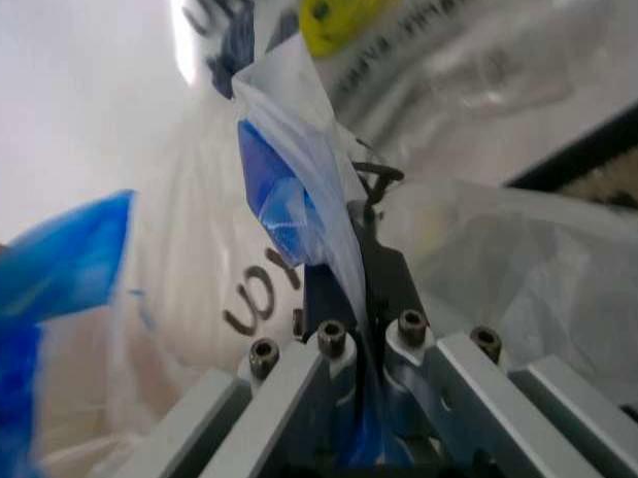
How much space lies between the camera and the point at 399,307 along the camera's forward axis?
0.101 meters

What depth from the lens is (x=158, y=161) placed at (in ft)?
1.689

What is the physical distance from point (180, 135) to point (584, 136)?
0.545 meters

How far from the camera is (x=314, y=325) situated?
9.9 cm

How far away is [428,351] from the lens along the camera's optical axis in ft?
0.276

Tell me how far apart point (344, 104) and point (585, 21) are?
213 millimetres

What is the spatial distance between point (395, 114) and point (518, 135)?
0.180 meters

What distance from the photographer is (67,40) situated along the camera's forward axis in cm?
40.9

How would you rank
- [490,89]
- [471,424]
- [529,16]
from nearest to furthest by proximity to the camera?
1. [471,424]
2. [529,16]
3. [490,89]

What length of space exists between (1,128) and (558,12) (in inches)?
28.09

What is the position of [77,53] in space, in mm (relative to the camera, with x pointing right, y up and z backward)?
(-309, 178, -418)

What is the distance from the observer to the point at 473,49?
0.318 metres

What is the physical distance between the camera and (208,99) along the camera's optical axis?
1.453 feet

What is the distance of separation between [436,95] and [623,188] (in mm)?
271

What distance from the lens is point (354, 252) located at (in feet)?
0.380

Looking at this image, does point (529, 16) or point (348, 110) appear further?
point (348, 110)

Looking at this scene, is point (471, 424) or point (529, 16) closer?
point (471, 424)

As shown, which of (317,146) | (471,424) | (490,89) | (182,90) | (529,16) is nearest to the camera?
(471,424)

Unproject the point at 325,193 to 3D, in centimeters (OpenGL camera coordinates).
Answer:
(0.2, 1.2, -12.2)

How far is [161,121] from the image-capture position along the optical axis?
1.538 ft

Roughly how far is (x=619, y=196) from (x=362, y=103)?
1.117ft

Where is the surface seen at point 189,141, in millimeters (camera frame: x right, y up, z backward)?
(-192, 107, -488)
